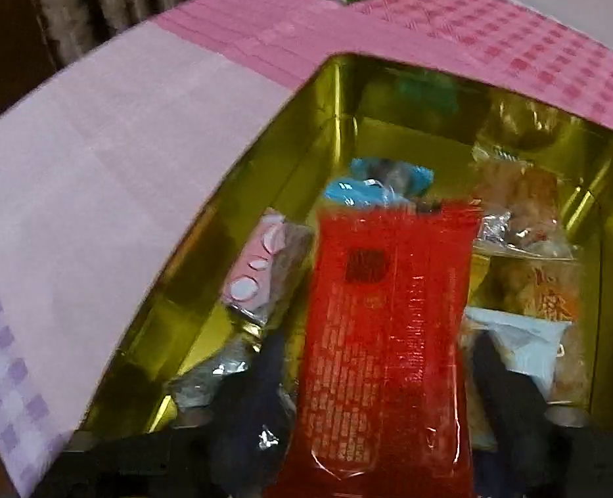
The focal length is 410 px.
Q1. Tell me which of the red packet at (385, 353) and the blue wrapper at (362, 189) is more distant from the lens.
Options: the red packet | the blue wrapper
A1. the blue wrapper

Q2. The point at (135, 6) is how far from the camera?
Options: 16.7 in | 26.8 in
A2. 26.8 in

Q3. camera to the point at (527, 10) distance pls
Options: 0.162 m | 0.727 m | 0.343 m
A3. 0.343 m

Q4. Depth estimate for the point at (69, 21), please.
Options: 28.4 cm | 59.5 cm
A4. 59.5 cm

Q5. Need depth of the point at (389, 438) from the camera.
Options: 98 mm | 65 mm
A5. 98 mm

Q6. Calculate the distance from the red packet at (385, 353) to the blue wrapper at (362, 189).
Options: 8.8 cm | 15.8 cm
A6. 8.8 cm

